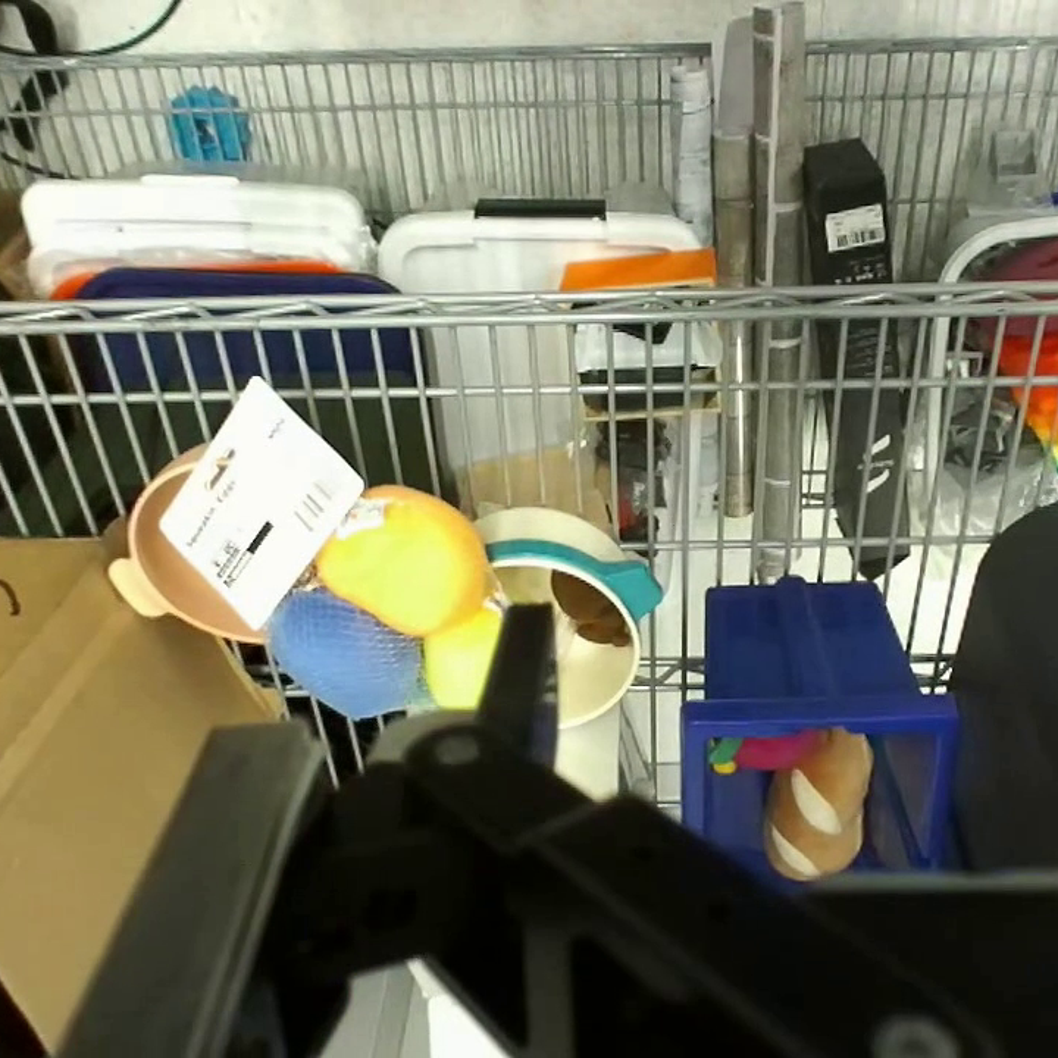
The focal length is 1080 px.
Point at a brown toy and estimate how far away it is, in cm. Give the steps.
Position in the image: (816, 795)
Edges: (768, 797), (862, 809)
Apparent size = √((862 - 768)² + (809 - 797)²) = 95 px
Physical size ≈ 5.7 cm
Depth = focal length × physical size / apparent size = 1080 × 5.7 / 95 = 64.8 cm
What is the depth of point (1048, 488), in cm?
106.5
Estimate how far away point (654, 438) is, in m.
1.02
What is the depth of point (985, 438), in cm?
108.5
